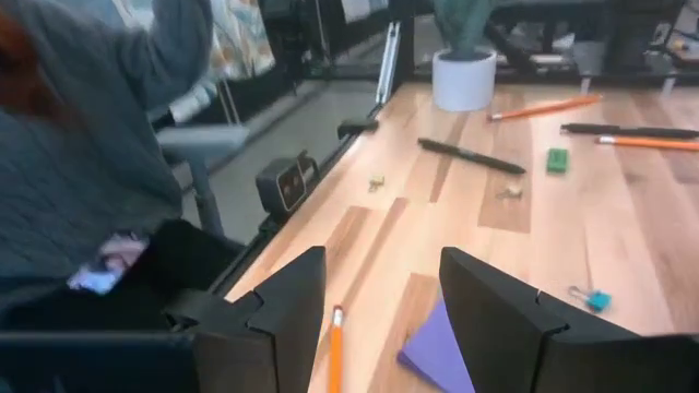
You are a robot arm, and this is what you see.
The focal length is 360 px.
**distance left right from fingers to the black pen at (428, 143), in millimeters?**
I'd say 91mm right.

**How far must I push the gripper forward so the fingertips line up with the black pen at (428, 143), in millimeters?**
367mm along the approach axis.

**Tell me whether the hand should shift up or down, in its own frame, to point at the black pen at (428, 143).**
You'd move down.

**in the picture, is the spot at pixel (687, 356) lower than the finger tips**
Yes.

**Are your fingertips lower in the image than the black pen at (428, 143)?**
Yes.

